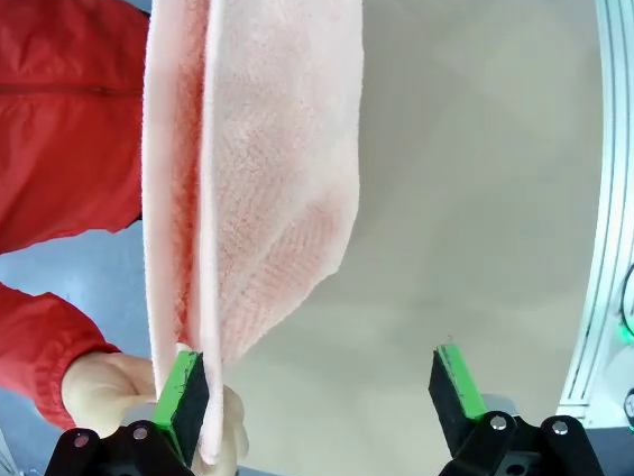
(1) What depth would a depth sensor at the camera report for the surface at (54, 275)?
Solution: 72.4 inches.
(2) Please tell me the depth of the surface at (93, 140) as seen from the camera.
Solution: The camera is 17.4 inches from the surface at (93, 140).
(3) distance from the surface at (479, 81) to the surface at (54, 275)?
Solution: Around 84.4 inches, point to point.
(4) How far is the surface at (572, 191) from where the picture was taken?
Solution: 17.8 inches from the camera.
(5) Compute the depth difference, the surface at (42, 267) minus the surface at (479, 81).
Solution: Around 55.0 inches deeper.
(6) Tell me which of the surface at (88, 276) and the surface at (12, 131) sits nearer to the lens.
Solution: Looks like the surface at (12, 131).
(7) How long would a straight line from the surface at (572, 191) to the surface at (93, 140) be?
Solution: About 24.0 inches apart.
